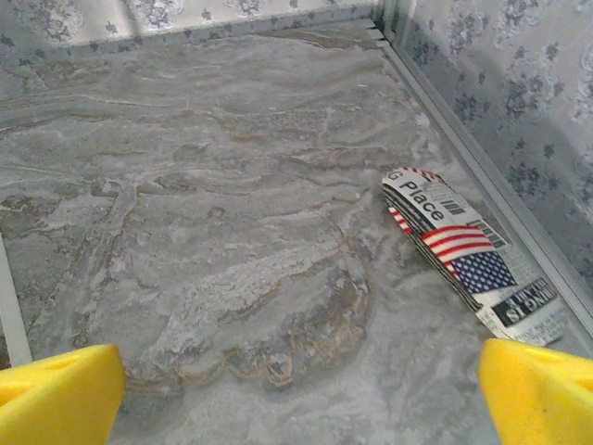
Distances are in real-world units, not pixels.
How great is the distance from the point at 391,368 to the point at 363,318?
1.49 inches

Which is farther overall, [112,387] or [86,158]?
[86,158]

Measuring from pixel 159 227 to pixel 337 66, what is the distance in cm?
27.8

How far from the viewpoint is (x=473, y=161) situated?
14.00 inches

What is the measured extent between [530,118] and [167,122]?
1.180ft

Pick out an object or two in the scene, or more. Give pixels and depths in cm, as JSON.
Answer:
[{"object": "flat flag-printed packet", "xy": [468, 250], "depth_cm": 25.0}]

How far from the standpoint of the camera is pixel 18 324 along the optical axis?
0.829ft

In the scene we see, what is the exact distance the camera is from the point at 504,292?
0.773 ft

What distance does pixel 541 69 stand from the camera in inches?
12.76

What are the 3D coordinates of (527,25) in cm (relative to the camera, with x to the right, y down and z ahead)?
(21.1, -18.1, 32.8)

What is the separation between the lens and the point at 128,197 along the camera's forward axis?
317 millimetres

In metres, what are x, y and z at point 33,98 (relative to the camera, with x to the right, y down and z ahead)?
(-0.284, -0.134, 0.385)

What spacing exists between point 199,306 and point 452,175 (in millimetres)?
252

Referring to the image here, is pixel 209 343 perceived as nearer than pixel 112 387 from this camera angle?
No

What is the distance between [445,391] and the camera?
0.23m

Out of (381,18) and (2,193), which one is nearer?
(2,193)

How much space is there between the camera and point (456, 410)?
229 millimetres

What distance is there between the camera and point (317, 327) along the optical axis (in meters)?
0.26
